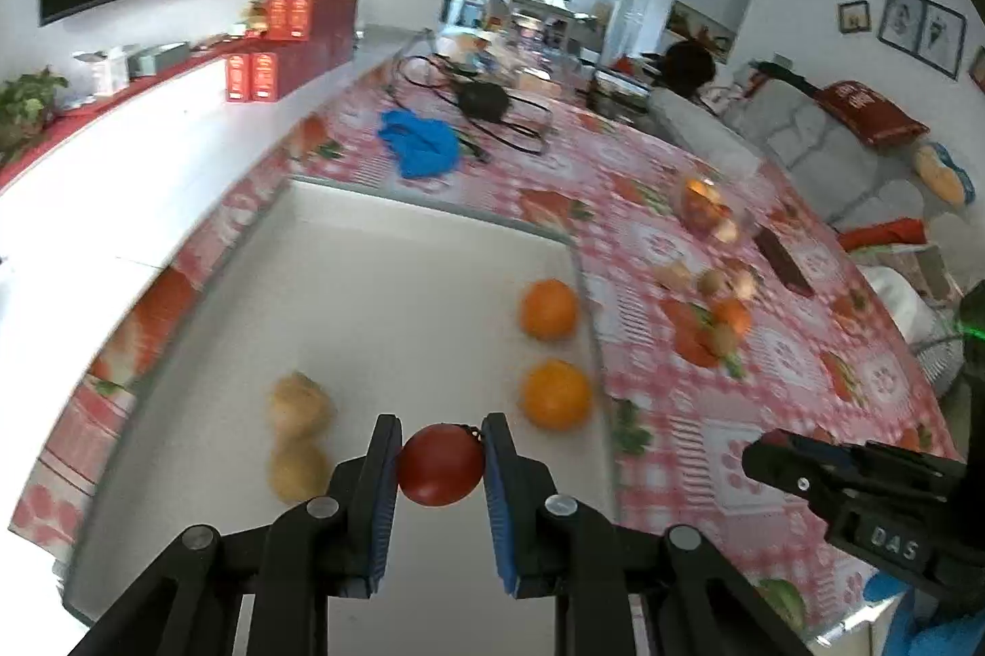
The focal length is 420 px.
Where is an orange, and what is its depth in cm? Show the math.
Location: (556, 394)
Endpoints: (551, 428), (562, 360)
Apparent size = √((562 - 551)² + (428 - 360)²) = 69 px
Actual size ≈ 3.4 cm
Distance = focal length · actual size / apparent size = 420 · 3.4 / 69 = 20.7 cm
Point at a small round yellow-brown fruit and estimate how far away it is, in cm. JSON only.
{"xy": [300, 470], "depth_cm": 14.9}
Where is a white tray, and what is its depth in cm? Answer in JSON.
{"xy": [390, 302], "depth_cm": 24.9}
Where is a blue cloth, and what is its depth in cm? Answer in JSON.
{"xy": [424, 146], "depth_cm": 39.3}
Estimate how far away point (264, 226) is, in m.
0.240
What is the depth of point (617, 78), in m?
0.960
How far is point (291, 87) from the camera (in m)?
1.967
